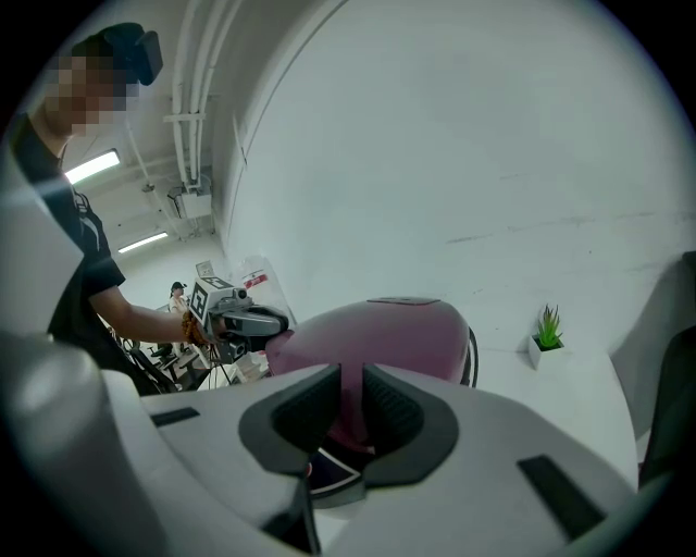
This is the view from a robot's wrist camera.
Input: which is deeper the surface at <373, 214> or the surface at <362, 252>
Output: The surface at <362, 252>
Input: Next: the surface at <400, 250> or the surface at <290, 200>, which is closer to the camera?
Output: The surface at <400, 250>
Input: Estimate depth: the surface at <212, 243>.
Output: 392.6 cm
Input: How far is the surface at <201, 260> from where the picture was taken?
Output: 374.2 cm
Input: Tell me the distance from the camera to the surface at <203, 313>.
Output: 22.6 cm
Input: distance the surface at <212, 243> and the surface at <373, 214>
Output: 539.1 cm
